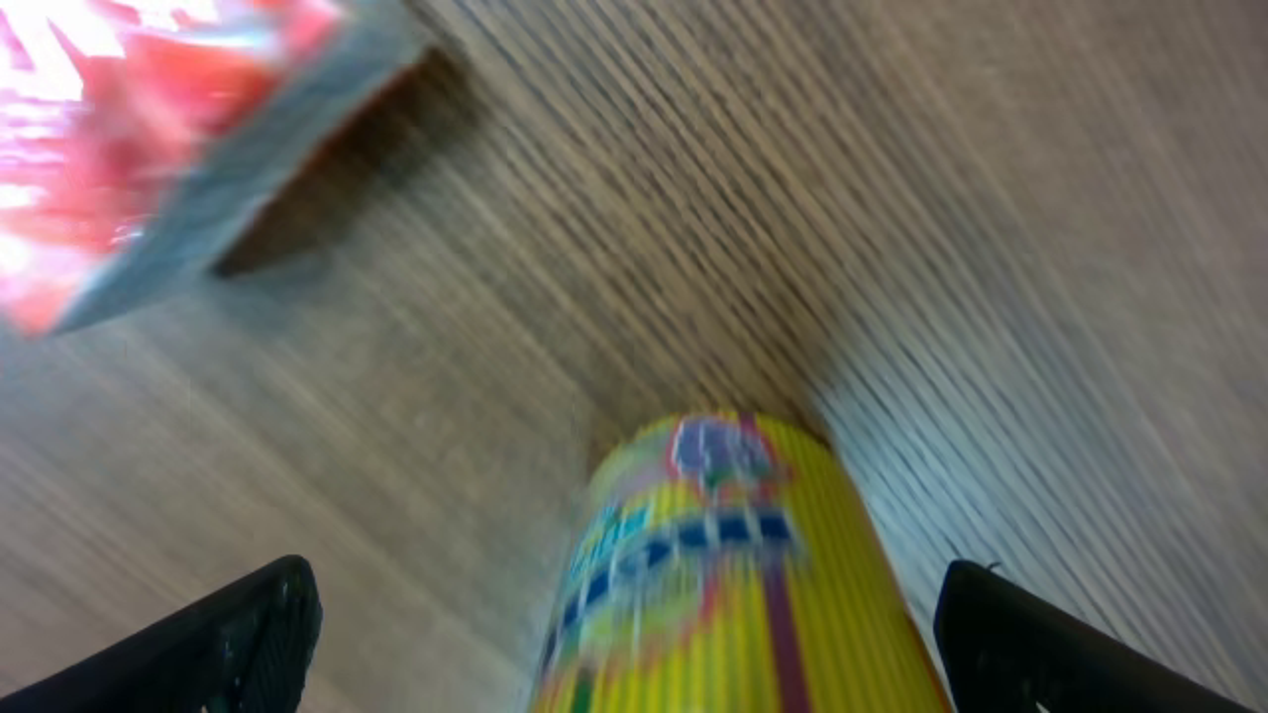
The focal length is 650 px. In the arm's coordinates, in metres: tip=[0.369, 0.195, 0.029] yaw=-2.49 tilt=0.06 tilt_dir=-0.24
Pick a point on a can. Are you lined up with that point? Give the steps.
Can: pixel (728, 612)
Where the gripper would land: (628, 563)
Error right in the picture: about 0.013 m
Error up in the picture: about 0.010 m (as if seen from straight overhead; perspective puts the point's pixel below the landing spot)
Picture right, in the arm's axes = (cos(yaw), sin(yaw)) = (cos(-2.49), sin(-2.49)) = (-0.795, -0.606)
Picture up, in the arm's axes = (-sin(yaw), cos(yaw)) = (0.606, -0.795)
Move = error right * picture right + error up * picture up = 0.013 * (-0.795, -0.606) + 0.010 * (0.606, -0.795) = (-0.004, -0.016) m
Goal = tip + move = (0.369, 0.195) + (-0.004, -0.016) = (0.365, 0.179) m
Length of the move = sqrt((-0.004)^2 + (-0.016)^2) = 0.016 m
Lined up (within 0.02 m)? 0.016 < 0.02, so yes
